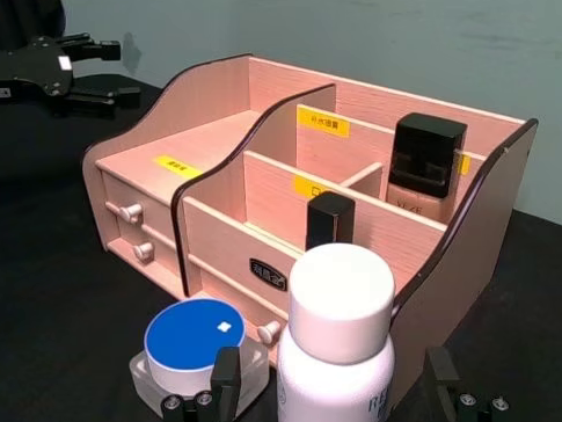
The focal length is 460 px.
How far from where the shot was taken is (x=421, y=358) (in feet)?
0.890

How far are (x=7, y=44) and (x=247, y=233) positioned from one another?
89.9cm

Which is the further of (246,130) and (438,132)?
(246,130)

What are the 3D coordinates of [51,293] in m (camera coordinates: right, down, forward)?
(-0.175, 0.064, 0.358)

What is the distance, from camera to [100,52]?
45.7cm

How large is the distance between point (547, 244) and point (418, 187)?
8.47 inches

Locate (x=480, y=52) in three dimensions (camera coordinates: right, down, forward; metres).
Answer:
(0.198, -0.157, 0.440)

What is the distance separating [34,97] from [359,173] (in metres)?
0.287

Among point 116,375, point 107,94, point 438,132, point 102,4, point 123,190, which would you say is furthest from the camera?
point 102,4

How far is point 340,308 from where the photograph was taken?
13.9 centimetres

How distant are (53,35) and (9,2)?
0.095m

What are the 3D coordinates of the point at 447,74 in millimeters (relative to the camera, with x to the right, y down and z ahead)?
(176, -144, 470)

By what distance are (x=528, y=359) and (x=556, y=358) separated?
0.065 feet

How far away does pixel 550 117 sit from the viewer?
41.8 centimetres

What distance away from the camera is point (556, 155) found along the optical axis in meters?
0.428

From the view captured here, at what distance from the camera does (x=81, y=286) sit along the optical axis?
36.4cm

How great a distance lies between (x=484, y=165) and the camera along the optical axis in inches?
9.61

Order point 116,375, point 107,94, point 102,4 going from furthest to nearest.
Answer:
point 102,4 > point 107,94 > point 116,375

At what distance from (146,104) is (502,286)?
0.602m

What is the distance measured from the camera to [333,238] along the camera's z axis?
0.233 metres

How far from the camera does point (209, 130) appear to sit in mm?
426

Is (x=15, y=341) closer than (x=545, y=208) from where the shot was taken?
Yes
